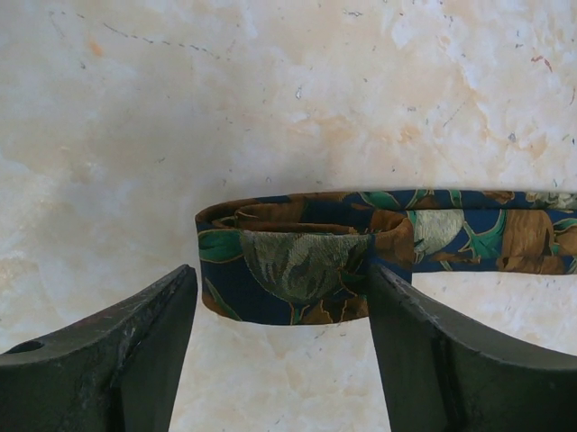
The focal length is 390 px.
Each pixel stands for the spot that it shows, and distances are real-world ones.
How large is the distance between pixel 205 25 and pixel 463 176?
176 millimetres

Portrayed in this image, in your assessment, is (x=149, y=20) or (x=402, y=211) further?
(x=402, y=211)

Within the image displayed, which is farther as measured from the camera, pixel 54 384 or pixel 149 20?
pixel 149 20

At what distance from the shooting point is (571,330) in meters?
0.316

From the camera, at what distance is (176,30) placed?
0.560ft

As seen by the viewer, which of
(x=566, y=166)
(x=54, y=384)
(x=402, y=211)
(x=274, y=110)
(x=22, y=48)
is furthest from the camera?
(x=566, y=166)

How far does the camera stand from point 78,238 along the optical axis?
0.555 feet

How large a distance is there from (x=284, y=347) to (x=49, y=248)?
0.127m

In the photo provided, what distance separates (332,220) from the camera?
198 mm

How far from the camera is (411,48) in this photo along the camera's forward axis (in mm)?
217

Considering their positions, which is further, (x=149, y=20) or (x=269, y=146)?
(x=269, y=146)

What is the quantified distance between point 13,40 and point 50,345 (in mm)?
134

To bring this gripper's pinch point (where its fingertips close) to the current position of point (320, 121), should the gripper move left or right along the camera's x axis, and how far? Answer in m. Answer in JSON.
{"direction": "right", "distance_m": 0.019}

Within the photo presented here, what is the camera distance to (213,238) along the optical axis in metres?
0.150

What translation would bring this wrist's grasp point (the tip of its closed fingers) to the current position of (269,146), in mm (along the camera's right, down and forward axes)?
(-7, -56, 46)

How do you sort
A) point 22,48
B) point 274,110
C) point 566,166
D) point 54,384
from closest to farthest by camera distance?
point 54,384 < point 22,48 < point 274,110 < point 566,166

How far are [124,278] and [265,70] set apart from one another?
4.66 inches

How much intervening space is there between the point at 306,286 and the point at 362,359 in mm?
121

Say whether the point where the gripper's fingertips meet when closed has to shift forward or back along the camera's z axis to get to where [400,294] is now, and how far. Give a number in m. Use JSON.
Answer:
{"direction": "back", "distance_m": 0.040}

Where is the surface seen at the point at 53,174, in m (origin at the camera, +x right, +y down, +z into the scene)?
(-0.098, -0.017, 0.162)

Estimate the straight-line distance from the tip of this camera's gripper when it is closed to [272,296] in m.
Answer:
0.010

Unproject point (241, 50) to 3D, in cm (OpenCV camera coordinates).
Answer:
(-2.2, -7.7, 18.3)

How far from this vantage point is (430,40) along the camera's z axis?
0.726ft

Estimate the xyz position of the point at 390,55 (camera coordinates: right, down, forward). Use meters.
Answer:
(0.056, -0.088, 0.213)

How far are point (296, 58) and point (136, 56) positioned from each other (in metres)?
0.074

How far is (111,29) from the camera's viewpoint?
16.2 cm

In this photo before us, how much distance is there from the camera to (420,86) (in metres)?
0.223
